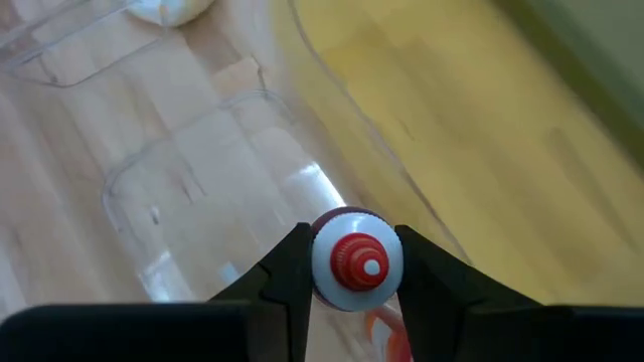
Can you estimate how wide the red cap actually is in cm?
Answer:
About 1.5 cm.
